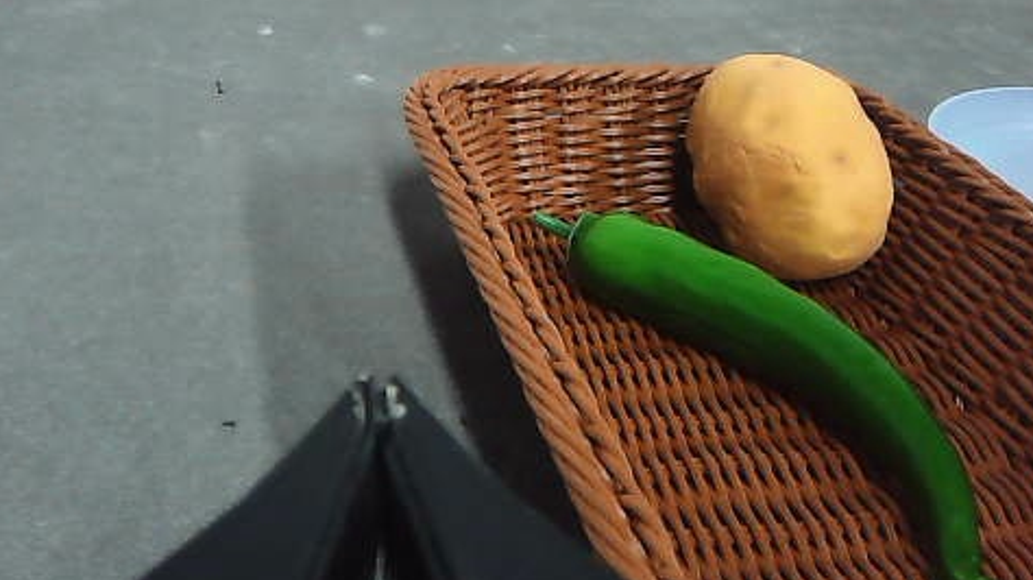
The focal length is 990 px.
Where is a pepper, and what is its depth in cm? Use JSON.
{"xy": [707, 297], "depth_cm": 31.4}
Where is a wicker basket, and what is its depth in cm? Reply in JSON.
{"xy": [707, 491], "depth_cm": 27.4}
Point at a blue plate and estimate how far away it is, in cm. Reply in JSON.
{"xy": [1003, 127], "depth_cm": 49.9}
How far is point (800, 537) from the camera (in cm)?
26.2
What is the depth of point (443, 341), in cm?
34.4
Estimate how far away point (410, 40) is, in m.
0.582
